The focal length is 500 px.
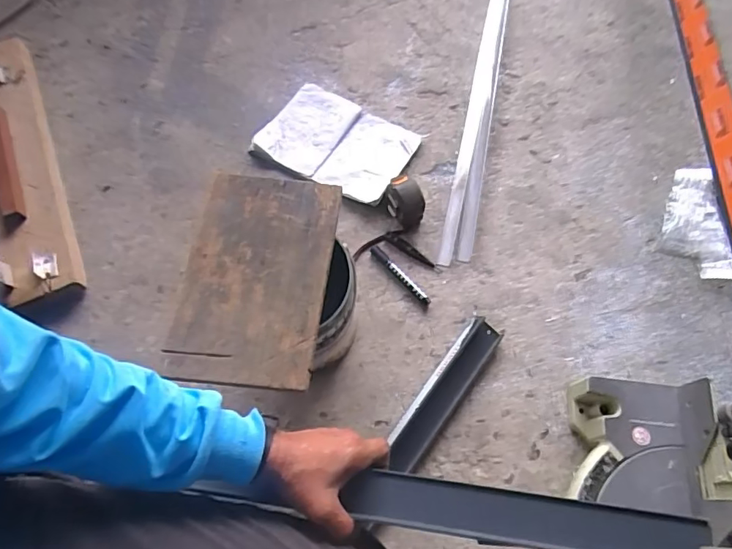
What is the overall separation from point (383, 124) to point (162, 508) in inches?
31.37

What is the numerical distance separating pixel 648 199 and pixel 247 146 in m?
0.798

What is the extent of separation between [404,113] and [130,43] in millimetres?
636

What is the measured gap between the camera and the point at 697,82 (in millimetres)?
864

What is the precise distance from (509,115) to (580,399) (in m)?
0.600

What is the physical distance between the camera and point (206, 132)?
3.465 ft

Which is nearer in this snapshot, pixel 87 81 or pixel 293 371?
pixel 293 371

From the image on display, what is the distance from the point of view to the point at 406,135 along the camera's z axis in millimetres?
1016

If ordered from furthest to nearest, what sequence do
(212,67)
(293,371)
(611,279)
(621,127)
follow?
1. (212,67)
2. (621,127)
3. (611,279)
4. (293,371)

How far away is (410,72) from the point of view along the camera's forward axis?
3.595ft

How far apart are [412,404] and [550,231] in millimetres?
418

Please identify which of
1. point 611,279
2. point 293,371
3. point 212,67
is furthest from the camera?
point 212,67

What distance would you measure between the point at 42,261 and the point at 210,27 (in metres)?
0.656

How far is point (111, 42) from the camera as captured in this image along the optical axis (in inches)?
45.40

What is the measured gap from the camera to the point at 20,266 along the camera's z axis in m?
0.893

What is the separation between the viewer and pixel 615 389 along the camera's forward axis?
2.383 ft

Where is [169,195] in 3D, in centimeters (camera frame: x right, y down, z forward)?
(-37.4, -15.1, 99.2)

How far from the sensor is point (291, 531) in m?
0.496

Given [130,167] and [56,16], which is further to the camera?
[56,16]

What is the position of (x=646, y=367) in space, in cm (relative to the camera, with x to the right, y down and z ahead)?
(47.2, 15.7, 81.5)

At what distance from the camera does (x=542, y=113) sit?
1.048 metres

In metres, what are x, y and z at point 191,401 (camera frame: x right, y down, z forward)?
(-0.169, 0.123, 0.502)

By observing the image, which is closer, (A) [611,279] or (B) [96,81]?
(A) [611,279]
